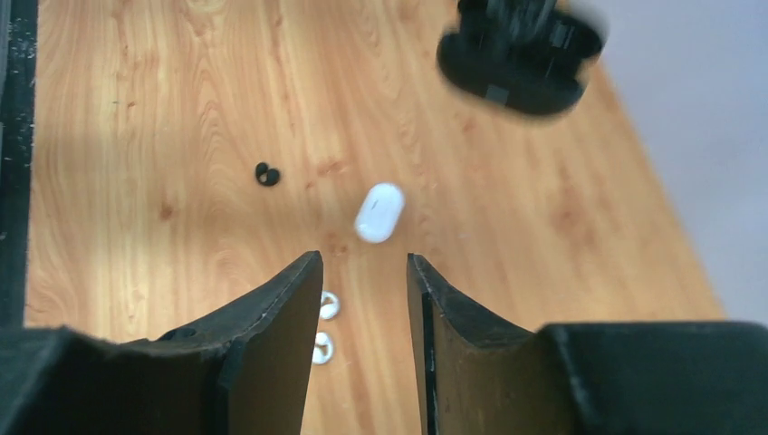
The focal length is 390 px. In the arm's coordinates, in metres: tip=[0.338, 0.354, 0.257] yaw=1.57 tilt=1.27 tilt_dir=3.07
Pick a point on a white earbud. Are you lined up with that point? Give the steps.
White earbud: at (326, 349)
Spot straight below the gripper: (323, 327)
Gap right in the picture ≈ 0.003 m
Gap up in the picture ≈ -0.019 m
Picture right, in the arm's axes = (cos(yaw), sin(yaw)) = (cos(1.57), sin(1.57)) = (0.001, 1.000)
Picture up, in the arm's axes = (-sin(yaw), cos(yaw)) = (-1.000, 0.001)
Move = gap right * picture right + gap up * picture up = 0.003 * (0.001, 1.000) + (-0.019) * (-1.000, 0.001) = (0.019, 0.003) m
Goal = tip + move = (0.338, 0.354) + (0.019, 0.003) = (0.357, 0.357) m
Distance to move = sqrt(0.019^2 + 0.003^2) = 0.019 m
Lined up (within 0.02 m)? 0.019 < 0.02, so yes
